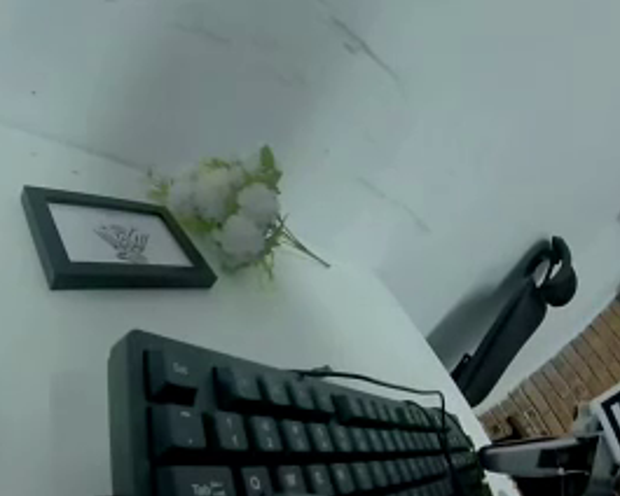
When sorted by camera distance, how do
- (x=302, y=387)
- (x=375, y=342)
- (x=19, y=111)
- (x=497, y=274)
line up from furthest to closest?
1. (x=497, y=274)
2. (x=375, y=342)
3. (x=19, y=111)
4. (x=302, y=387)

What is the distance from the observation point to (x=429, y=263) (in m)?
0.879

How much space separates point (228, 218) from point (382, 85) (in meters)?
0.335

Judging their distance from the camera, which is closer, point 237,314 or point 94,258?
point 94,258

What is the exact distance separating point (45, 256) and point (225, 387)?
0.179 metres

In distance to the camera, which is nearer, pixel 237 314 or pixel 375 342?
pixel 237 314

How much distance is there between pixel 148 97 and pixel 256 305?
28.4cm

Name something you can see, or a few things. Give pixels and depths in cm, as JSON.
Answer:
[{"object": "keyboard", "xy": [317, 436], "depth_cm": 12.8}]

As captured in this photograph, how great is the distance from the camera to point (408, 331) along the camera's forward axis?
2.020ft

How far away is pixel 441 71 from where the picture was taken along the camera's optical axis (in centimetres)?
57.0

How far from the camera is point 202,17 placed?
0.377m

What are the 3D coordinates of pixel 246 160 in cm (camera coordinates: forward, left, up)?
(36.9, 6.2, 9.2)

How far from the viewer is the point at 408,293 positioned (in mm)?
925

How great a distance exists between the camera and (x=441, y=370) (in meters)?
0.582

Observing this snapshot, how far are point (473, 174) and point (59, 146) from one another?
2.424 feet

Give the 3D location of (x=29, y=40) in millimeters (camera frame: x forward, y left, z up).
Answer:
(290, 276, 246)

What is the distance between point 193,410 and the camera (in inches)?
3.85

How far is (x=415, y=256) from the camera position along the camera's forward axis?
83.8cm
